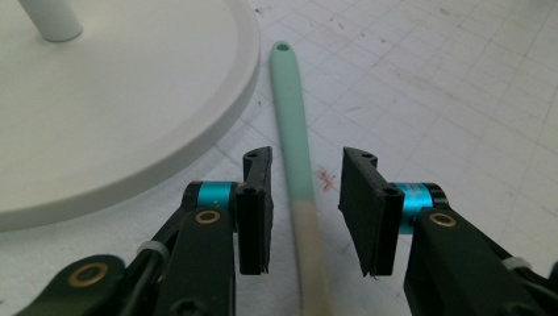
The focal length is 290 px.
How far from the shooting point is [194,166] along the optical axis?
0.13 metres

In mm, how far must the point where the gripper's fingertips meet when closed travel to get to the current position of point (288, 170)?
13

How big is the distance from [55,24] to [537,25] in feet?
1.06

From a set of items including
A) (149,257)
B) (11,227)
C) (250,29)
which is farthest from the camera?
(250,29)

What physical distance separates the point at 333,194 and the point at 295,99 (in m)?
0.06

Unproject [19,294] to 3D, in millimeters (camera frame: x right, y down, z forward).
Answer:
(-86, 45, 94)

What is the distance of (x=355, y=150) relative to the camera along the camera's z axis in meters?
0.10

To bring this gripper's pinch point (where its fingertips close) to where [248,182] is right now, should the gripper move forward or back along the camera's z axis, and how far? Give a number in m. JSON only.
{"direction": "back", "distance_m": 0.038}

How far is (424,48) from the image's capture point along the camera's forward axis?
0.630ft

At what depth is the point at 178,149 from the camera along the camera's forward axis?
0.12 metres

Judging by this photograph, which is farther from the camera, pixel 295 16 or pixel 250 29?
pixel 295 16

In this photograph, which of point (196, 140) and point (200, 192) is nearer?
point (200, 192)

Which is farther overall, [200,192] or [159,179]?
[159,179]

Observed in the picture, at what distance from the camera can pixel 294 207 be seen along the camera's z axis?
0.12 meters

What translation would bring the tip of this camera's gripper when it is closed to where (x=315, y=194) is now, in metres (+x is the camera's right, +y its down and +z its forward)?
(0.006, 0.008, 0.011)

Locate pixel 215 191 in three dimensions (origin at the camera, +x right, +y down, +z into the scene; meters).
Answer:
(-0.018, 0.009, 0.079)

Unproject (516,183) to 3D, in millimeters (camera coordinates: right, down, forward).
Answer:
(114, 13, 137)

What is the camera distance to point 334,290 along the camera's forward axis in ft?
0.34

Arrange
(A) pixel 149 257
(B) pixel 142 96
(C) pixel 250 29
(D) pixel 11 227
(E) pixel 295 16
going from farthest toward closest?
(E) pixel 295 16 > (C) pixel 250 29 > (B) pixel 142 96 > (D) pixel 11 227 > (A) pixel 149 257

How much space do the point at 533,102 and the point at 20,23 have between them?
11.55 inches

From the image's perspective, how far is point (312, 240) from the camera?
0.365 ft

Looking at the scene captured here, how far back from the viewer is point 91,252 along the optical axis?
103 mm

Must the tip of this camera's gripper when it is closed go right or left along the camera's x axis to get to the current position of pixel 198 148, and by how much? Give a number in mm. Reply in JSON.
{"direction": "left", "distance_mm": 45}

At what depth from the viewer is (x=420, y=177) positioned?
13.4cm

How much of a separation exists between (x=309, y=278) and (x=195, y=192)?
5.4 cm

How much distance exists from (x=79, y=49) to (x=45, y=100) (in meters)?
0.04

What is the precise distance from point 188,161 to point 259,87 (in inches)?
2.32
